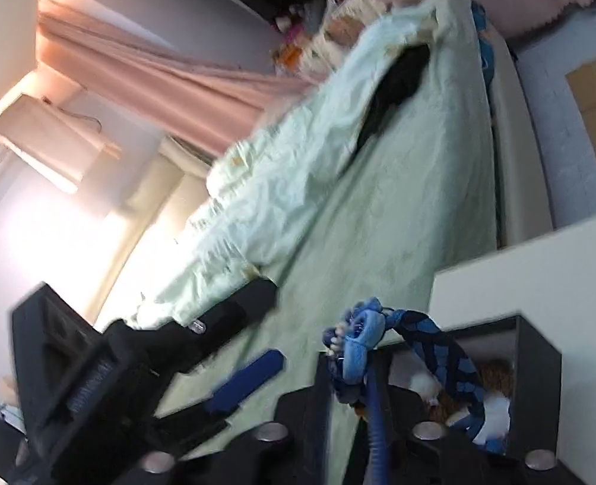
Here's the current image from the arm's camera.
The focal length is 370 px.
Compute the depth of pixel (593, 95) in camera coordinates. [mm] 743 millimeters
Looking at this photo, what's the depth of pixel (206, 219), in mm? 1489 millimeters
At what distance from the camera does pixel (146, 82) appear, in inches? 80.0 inches
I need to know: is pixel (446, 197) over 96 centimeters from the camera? No
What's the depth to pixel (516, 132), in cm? 66.4 centimeters
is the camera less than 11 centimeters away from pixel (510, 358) No
